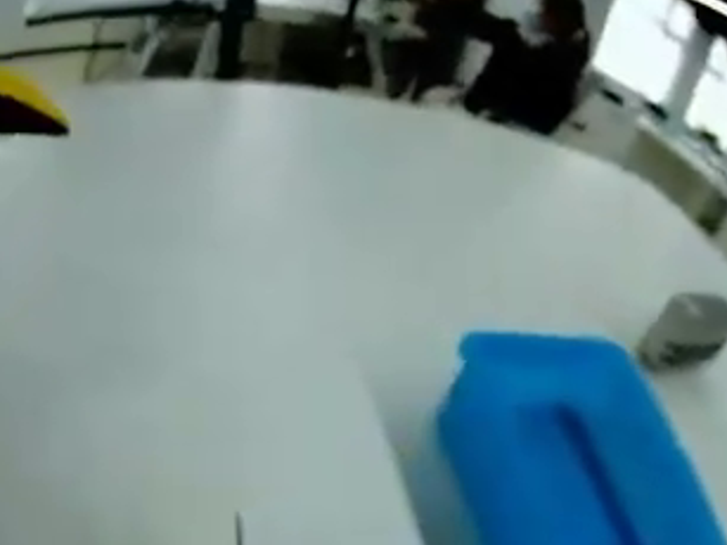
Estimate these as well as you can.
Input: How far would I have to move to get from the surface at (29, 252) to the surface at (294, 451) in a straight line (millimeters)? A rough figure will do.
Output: The vector from the surface at (29, 252) to the surface at (294, 451) has a length of 213 mm.
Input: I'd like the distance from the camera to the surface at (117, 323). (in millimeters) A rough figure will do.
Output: The surface at (117, 323) appears at a camera distance of 241 mm.
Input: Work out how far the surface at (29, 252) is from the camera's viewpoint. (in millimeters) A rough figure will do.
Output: Judging by eye, the surface at (29, 252) is 269 mm from the camera.
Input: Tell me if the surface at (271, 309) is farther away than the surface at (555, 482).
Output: Yes.
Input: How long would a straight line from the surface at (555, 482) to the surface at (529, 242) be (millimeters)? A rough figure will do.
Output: A string stretched from the surface at (555, 482) to the surface at (529, 242) would measure 273 mm.
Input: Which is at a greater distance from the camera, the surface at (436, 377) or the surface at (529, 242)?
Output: Of the surface at (436, 377) and the surface at (529, 242), the one farther from the camera is the surface at (529, 242).
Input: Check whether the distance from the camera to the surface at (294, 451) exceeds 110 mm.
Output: Yes.
